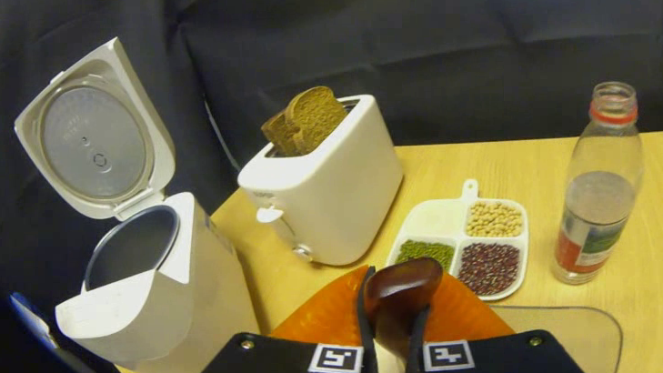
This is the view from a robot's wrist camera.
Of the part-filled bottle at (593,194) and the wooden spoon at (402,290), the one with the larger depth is the part-filled bottle.
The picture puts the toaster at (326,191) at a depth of 318 millimeters.
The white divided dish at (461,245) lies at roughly 319 millimeters from the camera.
